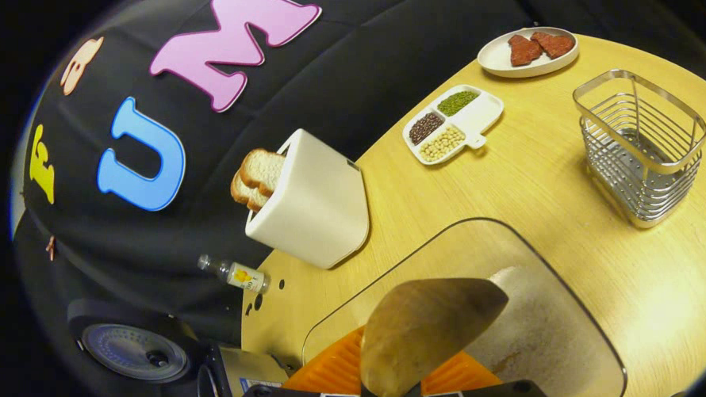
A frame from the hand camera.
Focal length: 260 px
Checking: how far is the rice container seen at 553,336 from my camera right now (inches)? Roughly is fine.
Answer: 5 in
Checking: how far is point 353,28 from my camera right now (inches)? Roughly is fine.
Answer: 19 in
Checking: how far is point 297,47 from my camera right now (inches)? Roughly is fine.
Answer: 19 in
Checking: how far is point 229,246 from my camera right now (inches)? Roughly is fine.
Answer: 29 in
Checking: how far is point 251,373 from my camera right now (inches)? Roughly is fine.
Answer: 9 in
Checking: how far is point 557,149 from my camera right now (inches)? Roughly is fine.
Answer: 8 in
